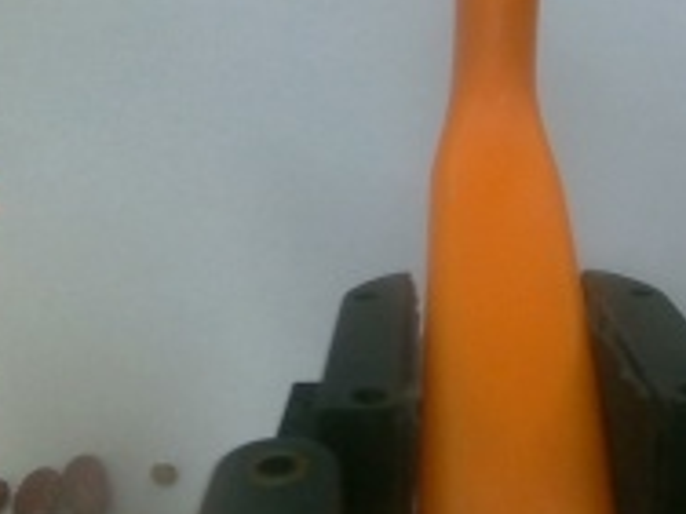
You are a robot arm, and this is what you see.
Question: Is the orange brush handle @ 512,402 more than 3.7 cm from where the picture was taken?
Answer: Yes

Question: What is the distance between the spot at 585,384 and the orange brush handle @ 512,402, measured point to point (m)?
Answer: Around 0.009 m

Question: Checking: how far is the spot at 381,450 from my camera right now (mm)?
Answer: Around 75 mm

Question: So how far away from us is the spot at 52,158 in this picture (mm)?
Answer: Around 243 mm

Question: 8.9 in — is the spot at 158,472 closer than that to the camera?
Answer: Yes

